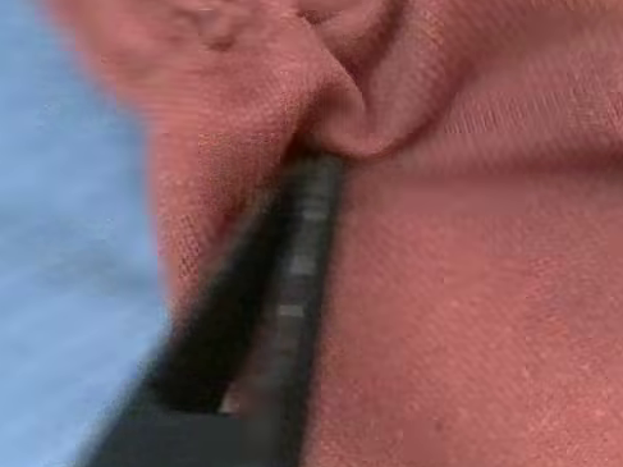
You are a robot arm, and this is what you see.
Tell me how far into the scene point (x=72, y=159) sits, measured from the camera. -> 15.5 centimetres
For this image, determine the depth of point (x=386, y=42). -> 12.0 centimetres
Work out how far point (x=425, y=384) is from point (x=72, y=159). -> 7.5 centimetres
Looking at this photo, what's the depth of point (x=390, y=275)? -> 12.6 centimetres
